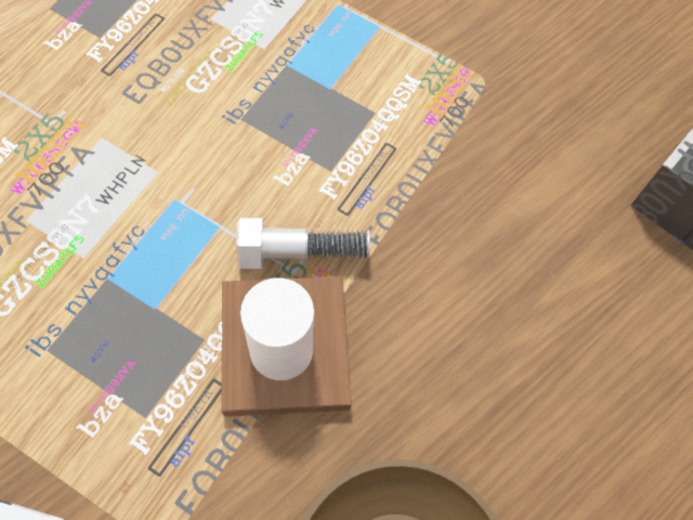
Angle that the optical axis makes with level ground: 66 deg
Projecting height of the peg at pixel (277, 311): 5.4cm
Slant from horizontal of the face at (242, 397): 0 deg
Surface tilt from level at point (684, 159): 0 deg
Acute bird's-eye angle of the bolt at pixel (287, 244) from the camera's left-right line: 0 deg
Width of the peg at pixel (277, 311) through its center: 3.1cm
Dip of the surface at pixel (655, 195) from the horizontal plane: 90 deg
